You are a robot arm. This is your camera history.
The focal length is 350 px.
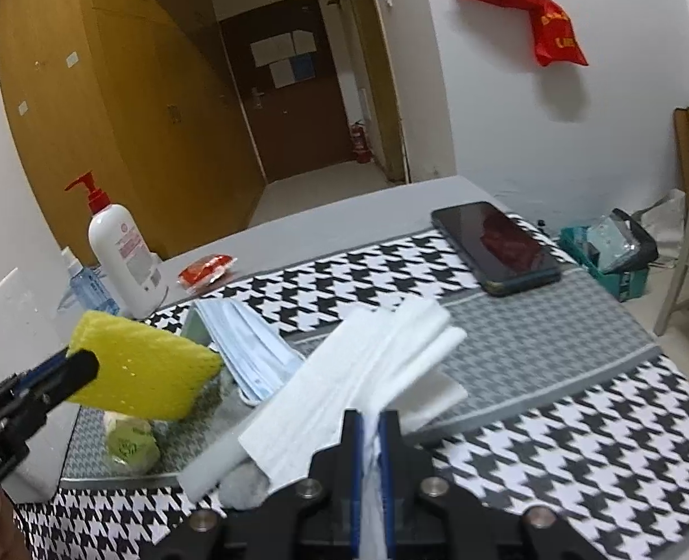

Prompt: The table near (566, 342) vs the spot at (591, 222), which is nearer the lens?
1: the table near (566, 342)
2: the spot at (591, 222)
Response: 1

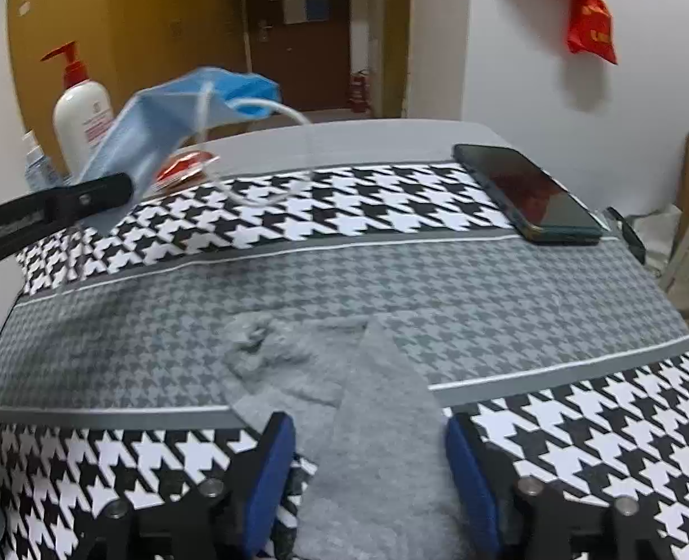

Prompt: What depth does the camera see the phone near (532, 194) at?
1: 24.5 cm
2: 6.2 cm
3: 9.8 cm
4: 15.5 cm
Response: 1

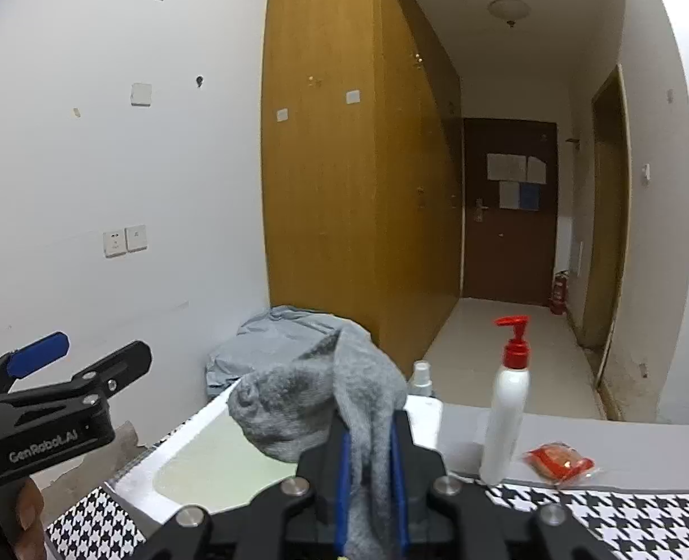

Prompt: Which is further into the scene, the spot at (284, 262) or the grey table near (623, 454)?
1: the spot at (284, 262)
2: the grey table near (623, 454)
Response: 1

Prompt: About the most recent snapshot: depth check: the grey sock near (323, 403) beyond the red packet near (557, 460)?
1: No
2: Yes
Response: 1

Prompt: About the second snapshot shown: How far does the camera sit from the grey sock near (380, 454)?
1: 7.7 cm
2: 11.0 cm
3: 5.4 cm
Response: 2

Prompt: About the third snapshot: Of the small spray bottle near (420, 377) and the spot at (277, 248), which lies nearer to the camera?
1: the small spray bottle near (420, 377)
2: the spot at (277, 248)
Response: 1

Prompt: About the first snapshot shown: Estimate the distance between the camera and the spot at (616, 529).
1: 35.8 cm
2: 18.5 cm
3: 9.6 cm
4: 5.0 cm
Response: 3

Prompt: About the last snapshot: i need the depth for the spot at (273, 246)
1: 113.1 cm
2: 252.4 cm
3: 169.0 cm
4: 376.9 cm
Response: 3

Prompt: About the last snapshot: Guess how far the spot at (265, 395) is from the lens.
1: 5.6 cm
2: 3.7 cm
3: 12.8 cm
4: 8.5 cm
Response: 3

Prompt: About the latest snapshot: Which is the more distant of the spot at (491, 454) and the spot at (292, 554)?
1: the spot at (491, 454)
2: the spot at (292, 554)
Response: 1

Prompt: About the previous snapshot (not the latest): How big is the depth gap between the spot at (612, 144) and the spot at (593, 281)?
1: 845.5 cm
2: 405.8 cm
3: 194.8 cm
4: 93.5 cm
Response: 4

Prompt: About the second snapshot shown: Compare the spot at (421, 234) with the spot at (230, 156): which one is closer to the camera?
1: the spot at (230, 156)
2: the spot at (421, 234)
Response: 2

